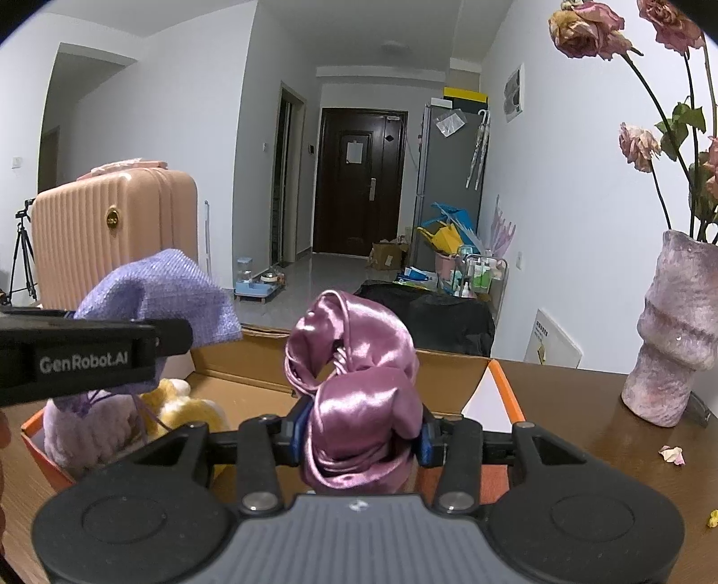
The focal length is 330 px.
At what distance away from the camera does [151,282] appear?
0.14 meters

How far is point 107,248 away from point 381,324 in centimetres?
39.1

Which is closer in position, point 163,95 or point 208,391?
point 208,391

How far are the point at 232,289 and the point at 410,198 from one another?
2.79 m

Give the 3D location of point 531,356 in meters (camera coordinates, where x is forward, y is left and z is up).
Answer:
(1.241, -0.701, -0.131)

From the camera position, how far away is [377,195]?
4.38 meters

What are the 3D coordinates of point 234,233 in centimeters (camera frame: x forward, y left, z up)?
(260.4, 105.2, 76.1)

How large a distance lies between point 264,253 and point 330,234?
63.32 inches

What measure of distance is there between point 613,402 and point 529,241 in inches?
51.08

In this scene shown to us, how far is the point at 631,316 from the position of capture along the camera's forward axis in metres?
0.65

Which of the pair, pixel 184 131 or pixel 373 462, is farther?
pixel 184 131

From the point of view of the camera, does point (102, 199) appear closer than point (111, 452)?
No

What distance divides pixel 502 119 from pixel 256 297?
2.45 metres

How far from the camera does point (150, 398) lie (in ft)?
0.70

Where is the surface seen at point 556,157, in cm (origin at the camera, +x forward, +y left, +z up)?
(110.8, -83.4, 70.8)

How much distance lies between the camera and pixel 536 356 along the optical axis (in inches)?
46.84

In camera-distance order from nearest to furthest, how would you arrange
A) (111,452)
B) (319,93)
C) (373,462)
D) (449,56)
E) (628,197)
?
(373,462)
(111,452)
(628,197)
(449,56)
(319,93)

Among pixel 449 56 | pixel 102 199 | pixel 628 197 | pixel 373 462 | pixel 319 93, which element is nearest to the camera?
pixel 373 462

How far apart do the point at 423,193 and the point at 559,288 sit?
182.9 centimetres

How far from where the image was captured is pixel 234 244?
2627 millimetres

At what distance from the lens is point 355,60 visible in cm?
324.4

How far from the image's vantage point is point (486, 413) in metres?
0.27

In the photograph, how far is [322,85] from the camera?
3.77 meters
